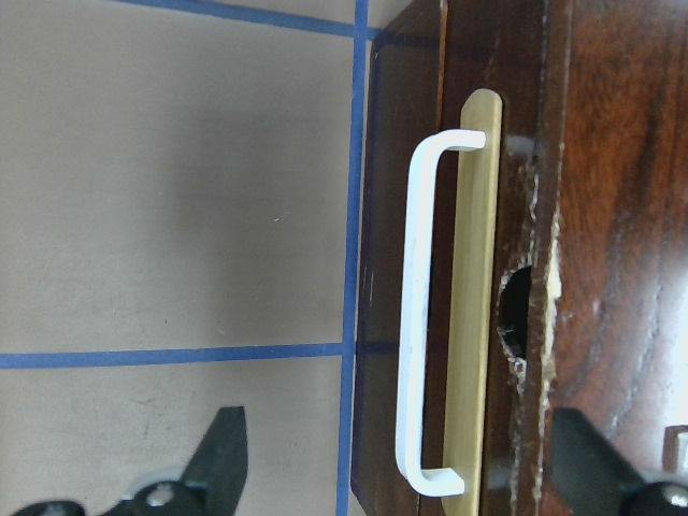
### Please tell me the depth of the point at <507, 228> as seen from the camera. Report lengths in meters. Digits only.
0.217

### Depth reading at the point at <457, 498>? Report lengths in meters. Digits only.
0.245

### how far is the point at <474, 63> from the point at <507, 228> in real life
Report lengths in meters. Digits only.
0.086

